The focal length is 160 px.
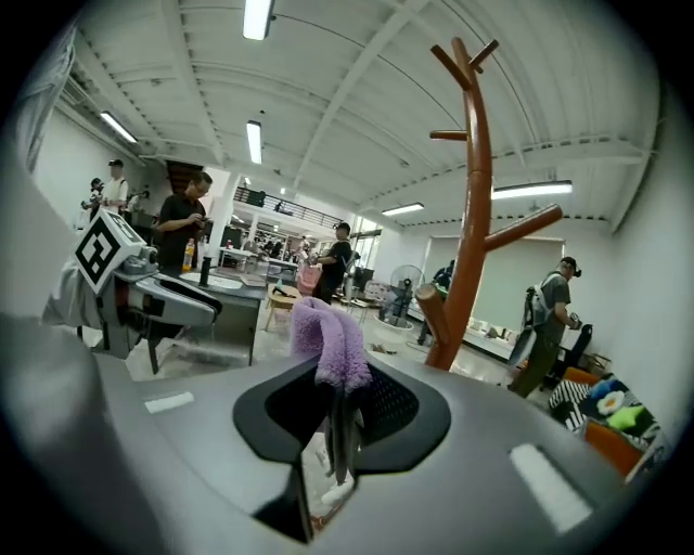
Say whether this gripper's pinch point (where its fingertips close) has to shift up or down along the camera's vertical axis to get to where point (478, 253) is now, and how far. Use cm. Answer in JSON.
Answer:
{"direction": "up", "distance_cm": 7.4}

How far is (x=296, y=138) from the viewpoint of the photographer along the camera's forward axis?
7.032 ft

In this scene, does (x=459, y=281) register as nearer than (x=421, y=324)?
Yes

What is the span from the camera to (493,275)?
112.30 inches

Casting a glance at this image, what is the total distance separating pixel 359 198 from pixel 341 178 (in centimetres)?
96.5

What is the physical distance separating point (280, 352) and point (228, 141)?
3.817 m

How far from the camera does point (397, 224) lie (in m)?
4.870

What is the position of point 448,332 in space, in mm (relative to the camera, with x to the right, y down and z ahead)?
(107, 64, 151)

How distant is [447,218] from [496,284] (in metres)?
1.987

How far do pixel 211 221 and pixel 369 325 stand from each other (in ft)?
14.020

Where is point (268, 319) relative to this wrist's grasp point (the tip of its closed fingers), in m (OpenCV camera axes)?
(-1.091, 0.609, 1.994)

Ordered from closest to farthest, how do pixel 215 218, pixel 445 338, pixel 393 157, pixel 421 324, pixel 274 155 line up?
pixel 445 338 → pixel 393 157 → pixel 274 155 → pixel 215 218 → pixel 421 324

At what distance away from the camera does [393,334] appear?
84.17 inches

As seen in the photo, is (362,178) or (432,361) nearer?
(432,361)

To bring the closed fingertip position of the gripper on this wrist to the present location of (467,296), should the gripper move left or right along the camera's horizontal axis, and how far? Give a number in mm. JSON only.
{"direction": "right", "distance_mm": 138}

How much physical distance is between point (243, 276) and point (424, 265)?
4556mm

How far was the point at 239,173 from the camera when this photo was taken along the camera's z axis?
10.276 feet

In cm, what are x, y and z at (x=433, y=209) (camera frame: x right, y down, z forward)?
(204.7, -148.1, 351.0)

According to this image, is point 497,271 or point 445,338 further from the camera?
point 497,271

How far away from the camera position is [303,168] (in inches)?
111.20

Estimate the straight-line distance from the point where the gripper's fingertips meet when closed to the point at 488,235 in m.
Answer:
0.193

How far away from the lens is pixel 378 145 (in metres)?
2.011

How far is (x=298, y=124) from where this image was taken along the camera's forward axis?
1.818m

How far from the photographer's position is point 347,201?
14.172ft

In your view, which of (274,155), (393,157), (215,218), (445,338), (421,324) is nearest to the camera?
(445,338)

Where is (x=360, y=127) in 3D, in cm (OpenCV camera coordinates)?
(17.2, -188.4, 172.1)

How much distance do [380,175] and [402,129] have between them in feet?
3.934
